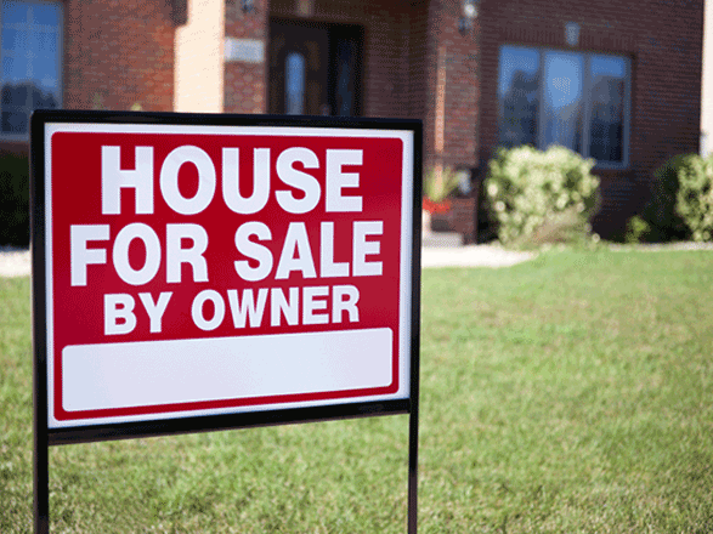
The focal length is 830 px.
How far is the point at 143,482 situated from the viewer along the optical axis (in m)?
3.38

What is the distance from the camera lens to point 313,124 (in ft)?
7.29

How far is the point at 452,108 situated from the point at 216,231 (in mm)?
10211

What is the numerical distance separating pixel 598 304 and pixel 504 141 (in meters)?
7.33

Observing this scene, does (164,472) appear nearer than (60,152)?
No

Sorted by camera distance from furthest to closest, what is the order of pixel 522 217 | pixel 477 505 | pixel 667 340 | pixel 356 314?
1. pixel 522 217
2. pixel 667 340
3. pixel 477 505
4. pixel 356 314

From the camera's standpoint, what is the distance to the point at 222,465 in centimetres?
360

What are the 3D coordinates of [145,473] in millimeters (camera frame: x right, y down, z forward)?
(-893, 875, 3484)

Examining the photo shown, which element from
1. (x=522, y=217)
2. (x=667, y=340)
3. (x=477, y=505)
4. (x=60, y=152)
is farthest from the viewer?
(x=522, y=217)

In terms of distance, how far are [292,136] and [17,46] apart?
10.3 meters

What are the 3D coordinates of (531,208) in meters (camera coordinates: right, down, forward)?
(2.53, -0.85, 12.00)

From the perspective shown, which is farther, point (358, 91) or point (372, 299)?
point (358, 91)

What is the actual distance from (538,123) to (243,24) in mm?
5861

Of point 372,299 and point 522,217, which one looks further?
point 522,217

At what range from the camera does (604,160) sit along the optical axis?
14994mm

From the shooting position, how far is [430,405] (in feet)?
14.7

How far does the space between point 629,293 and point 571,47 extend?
7936 millimetres

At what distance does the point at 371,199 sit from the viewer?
233 centimetres

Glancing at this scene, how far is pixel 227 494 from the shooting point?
326 cm

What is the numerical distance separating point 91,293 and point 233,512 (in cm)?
136

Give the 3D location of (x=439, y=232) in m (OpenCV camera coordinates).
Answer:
(1.19, -0.50, 11.99)

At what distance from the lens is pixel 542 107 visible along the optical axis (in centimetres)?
1416

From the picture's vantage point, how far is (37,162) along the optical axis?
194 cm
